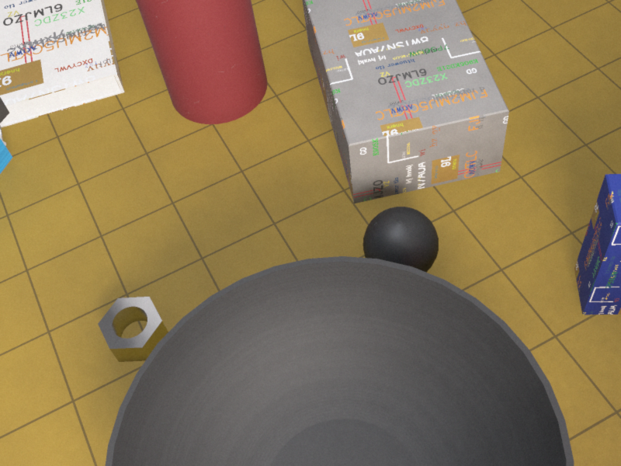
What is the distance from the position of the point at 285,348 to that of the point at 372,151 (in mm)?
126

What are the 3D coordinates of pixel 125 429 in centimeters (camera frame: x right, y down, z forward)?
(-8.3, 8.9, 35.0)

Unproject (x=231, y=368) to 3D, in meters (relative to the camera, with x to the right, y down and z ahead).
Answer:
(-0.041, 0.070, 0.400)

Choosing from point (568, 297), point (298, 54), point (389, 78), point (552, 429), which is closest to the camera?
point (552, 429)

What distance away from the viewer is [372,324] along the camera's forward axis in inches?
15.90

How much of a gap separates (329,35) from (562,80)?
0.539ft

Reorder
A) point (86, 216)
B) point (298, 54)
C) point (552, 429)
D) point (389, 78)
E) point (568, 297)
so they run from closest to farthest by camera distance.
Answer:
point (552, 429)
point (568, 297)
point (389, 78)
point (86, 216)
point (298, 54)

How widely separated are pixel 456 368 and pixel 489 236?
0.106 meters

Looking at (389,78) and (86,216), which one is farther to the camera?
(86,216)

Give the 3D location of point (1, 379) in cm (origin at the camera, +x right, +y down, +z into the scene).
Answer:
(-17.6, 8.3, 44.3)

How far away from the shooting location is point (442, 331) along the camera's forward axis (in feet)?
1.271

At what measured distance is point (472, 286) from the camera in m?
0.446

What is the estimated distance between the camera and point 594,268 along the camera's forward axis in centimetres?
39.9

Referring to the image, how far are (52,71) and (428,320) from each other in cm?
33.8

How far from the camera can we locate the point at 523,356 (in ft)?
1.138

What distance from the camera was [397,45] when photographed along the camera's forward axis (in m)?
0.484

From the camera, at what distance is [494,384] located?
37.2cm

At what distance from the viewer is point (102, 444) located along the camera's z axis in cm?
41.4

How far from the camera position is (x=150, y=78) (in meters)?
0.573

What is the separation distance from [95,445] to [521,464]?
220mm

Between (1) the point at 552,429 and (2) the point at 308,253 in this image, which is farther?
(2) the point at 308,253

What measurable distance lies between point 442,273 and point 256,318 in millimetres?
119
